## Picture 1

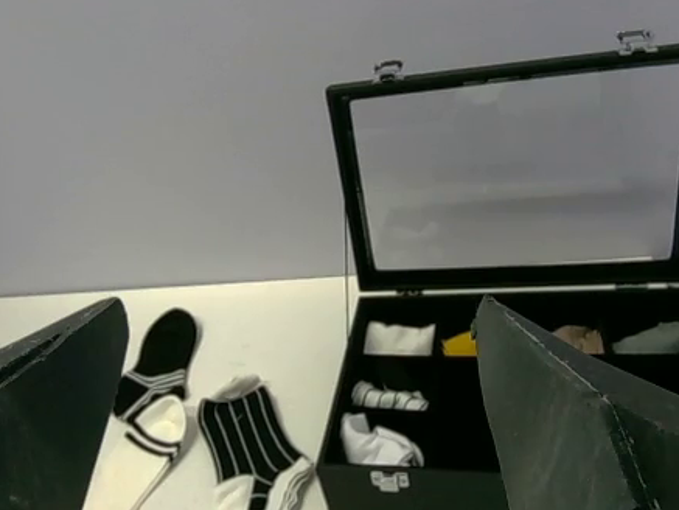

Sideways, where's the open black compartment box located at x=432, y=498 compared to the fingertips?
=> It's 3.9 inches to the right.
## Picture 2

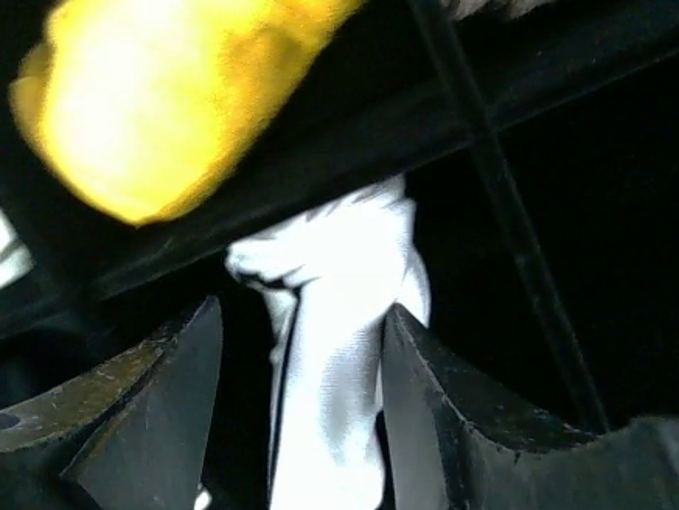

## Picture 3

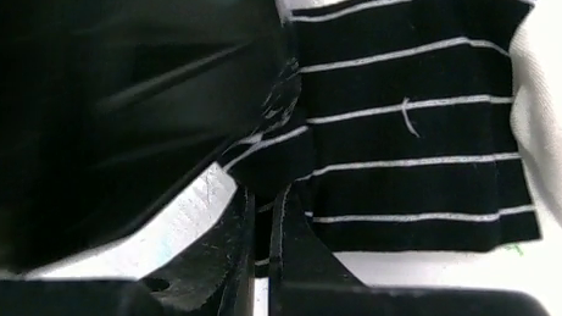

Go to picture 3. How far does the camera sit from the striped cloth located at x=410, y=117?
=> It's about 5.8 inches away.
